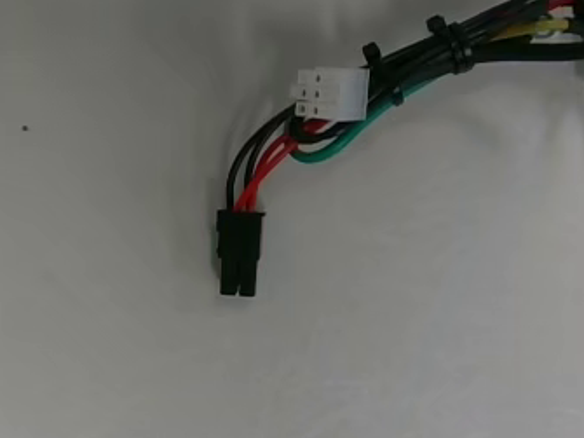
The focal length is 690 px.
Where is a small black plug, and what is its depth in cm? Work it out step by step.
Location: (237, 241)
Edge pixels: (239, 212), (239, 294)
Span in the image = 294 − 212 = 82 px
Physical span ≈ 2.5 cm
Distance = focal length × physical span ÷ span in the image = 690 × 2.5 ÷ 82 = 21.0 cm
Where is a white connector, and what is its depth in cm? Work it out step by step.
Location: (314, 93)
Edge pixels: (330, 68), (330, 121)
Span in the image = 121 − 68 = 53 px
Physical span ≈ 1.4 cm
Distance = focal length × physical span ÷ span in the image = 690 × 1.4 ÷ 53 = 18.2 cm
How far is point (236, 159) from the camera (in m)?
0.212
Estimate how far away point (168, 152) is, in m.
0.219
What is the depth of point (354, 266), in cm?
21.6
